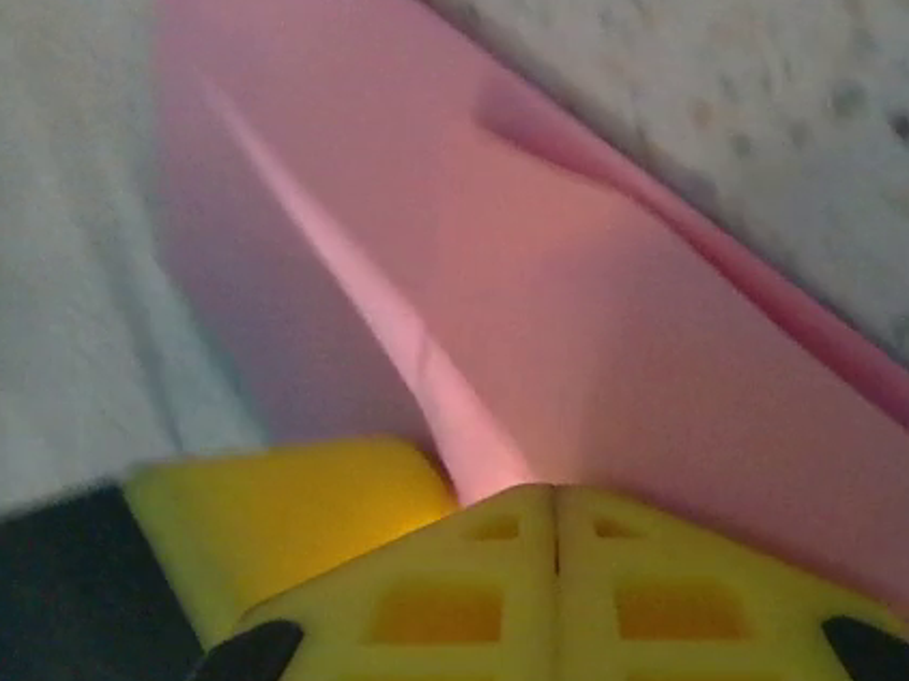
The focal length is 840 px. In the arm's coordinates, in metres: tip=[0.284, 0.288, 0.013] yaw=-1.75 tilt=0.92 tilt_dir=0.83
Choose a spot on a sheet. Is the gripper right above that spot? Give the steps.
Sheet: pixel (673, 340)
Spot straight below the gripper: (598, 517)
Gap right in the picture ≈ 0.012 m
Gap up in the picture ≈ 0.023 m
Picture right, in the arm's axes = (cos(yaw), sin(yaw)) = (cos(-1.75), sin(-1.75)) = (-0.178, -0.984)
Picture up, in the arm's axes = (-sin(yaw), cos(yaw)) = (0.984, -0.178)
Move = gap right × picture right + gap up × picture up = 0.012 × (-0.178, -0.984) + 0.023 × (0.984, -0.178) = (0.020, -0.016) m
Goal = tip + move = (0.284, 0.288) + (0.020, -0.016) = (0.304, 0.272) m
Distance to move = √(0.020² + (-0.016)²) = 0.026 m
Lined up (within 0.02 m)? 0.026 ≥ 0.02, so no
